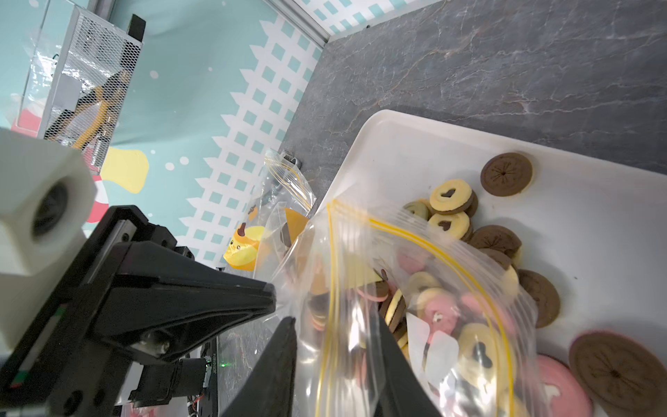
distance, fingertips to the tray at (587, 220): 15.9 centimetres.
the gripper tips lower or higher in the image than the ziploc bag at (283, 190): Lower.
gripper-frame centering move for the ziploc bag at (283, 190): Left 8.4 centimetres, down 8.6 centimetres.
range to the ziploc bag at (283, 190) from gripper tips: 35.0 centimetres.
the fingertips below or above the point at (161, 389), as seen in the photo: Above.
